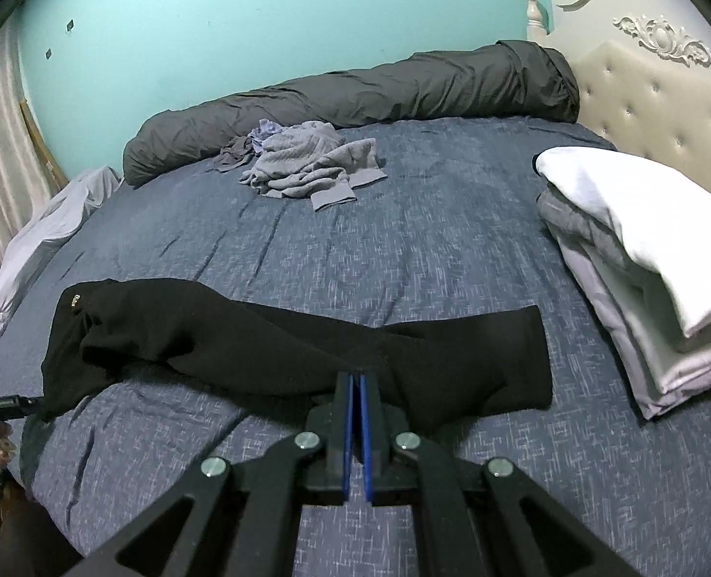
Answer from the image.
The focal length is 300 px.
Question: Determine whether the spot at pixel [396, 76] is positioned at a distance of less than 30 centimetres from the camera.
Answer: no

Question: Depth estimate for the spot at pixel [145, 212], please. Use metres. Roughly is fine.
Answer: I'd estimate 0.75 metres.

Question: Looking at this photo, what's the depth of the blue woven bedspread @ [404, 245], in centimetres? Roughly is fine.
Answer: The blue woven bedspread @ [404, 245] sits about 41 centimetres away.

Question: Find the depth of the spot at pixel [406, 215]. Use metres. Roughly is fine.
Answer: Somewhere near 0.47 metres.

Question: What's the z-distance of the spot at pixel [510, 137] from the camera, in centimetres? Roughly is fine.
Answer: Around 65 centimetres.

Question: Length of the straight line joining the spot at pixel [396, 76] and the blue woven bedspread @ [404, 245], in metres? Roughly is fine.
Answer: 0.74 metres or so.

